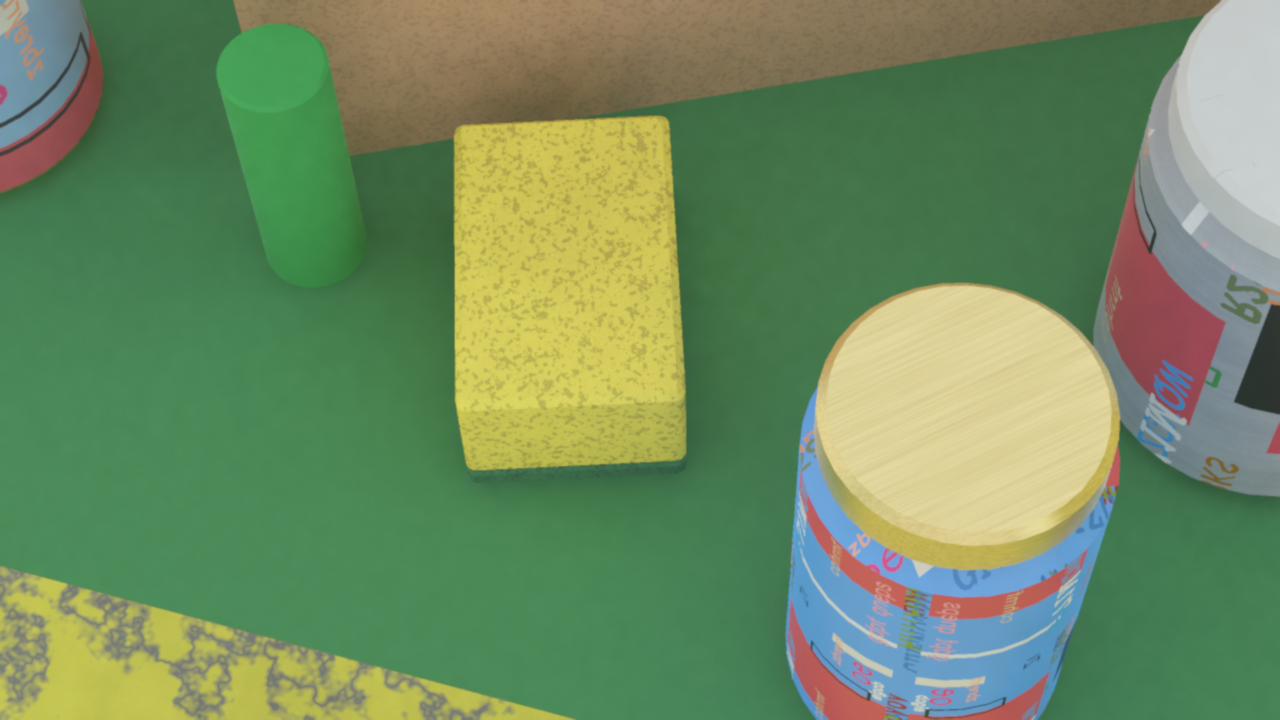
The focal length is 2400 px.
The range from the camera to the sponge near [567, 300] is 59.7 centimeters.
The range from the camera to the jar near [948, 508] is 47.4 centimeters.
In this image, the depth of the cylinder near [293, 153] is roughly 59.5 centimeters.
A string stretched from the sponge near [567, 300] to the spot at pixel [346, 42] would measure 9.6 centimeters.
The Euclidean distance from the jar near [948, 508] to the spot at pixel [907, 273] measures 18.1 centimeters.
